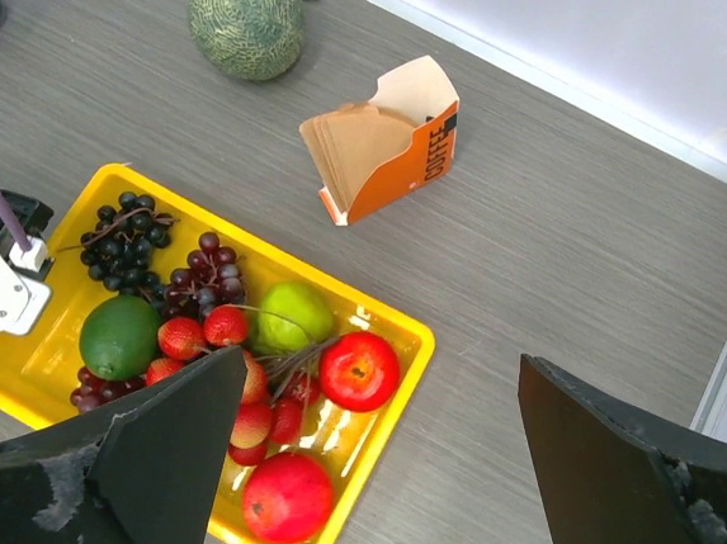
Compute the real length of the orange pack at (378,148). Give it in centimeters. Probably 15.2 cm.
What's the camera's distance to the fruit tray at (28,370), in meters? The fruit tray at (28,370) sits about 0.499 m away.
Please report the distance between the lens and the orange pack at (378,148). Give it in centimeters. About 49.9 cm.
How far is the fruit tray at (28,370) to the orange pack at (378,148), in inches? Around 16.5 in, point to point.
